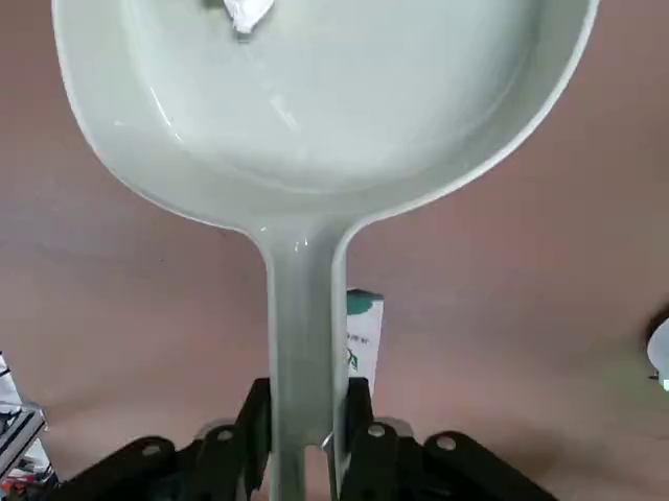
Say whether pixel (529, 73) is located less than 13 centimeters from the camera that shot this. no
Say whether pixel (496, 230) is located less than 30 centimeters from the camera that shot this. no
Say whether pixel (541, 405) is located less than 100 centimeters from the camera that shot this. yes
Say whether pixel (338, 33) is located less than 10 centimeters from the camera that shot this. no
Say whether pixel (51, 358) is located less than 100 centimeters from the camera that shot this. yes
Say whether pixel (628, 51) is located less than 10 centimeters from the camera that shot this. no
